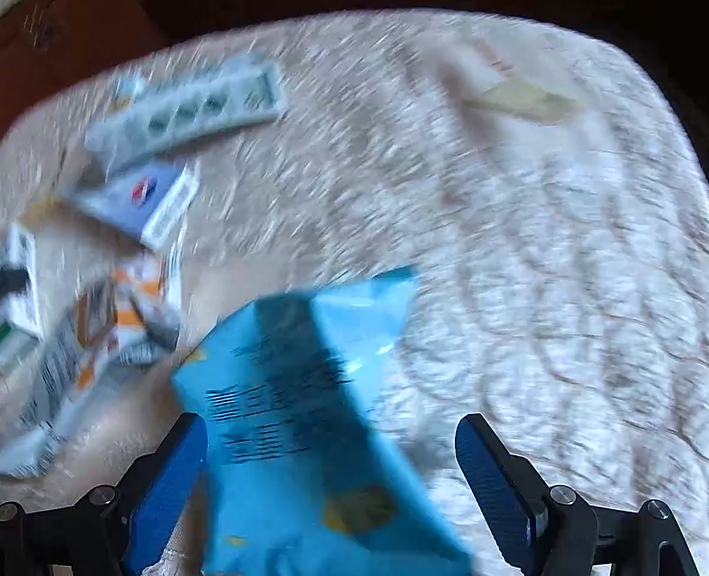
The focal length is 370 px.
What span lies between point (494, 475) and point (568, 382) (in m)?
0.05

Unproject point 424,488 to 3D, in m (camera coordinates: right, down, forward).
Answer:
(0.023, 0.063, 0.105)

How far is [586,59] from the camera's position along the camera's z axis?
197 mm

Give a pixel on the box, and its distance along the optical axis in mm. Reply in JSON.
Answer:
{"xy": [13, 310], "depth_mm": 148}

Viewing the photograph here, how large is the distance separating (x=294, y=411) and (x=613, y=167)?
0.622ft

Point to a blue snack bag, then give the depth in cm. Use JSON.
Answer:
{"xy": [316, 454], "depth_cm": 9.2}

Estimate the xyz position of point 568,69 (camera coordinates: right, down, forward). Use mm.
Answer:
(149, -153, 192)

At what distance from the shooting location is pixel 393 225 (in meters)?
0.15

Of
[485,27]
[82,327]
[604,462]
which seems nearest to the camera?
[604,462]

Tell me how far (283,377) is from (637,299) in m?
0.14

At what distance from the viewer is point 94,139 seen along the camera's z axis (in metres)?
0.16

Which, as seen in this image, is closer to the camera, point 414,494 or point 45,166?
point 414,494

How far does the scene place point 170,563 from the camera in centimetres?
10.6

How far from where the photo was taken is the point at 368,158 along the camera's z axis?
175 millimetres

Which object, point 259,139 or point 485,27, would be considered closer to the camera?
point 259,139

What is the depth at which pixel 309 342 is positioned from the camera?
0.11m

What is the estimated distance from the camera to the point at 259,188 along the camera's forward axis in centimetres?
17.9

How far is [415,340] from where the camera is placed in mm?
130

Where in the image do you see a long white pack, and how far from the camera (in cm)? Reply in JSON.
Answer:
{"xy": [190, 112], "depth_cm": 17.8}
